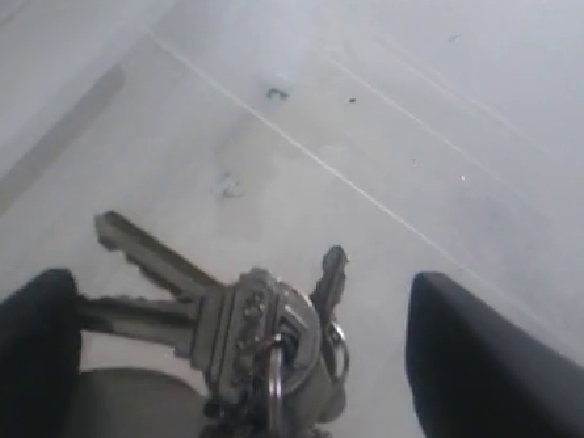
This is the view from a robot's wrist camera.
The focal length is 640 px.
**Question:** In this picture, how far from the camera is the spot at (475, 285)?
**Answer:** 22.1 centimeters

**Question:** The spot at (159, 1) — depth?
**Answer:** 25.0 centimeters

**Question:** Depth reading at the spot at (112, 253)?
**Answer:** 21.4 centimeters

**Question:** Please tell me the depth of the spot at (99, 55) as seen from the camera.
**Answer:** 23.9 centimeters

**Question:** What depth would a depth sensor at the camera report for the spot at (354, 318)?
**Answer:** 21.4 centimeters

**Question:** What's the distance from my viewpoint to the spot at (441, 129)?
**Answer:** 24.1 centimeters

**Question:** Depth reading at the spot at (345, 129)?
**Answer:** 23.7 centimeters

